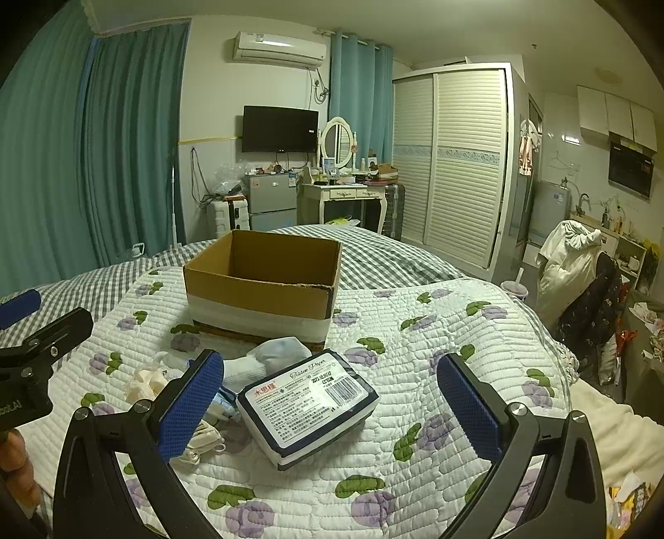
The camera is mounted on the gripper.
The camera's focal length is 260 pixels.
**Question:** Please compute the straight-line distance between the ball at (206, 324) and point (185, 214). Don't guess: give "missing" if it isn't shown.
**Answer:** missing

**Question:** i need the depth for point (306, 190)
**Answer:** ~86.4 inches

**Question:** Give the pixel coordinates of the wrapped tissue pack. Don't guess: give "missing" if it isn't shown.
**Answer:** (309, 404)

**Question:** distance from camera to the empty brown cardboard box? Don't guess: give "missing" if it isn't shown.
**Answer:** ~12.2 inches

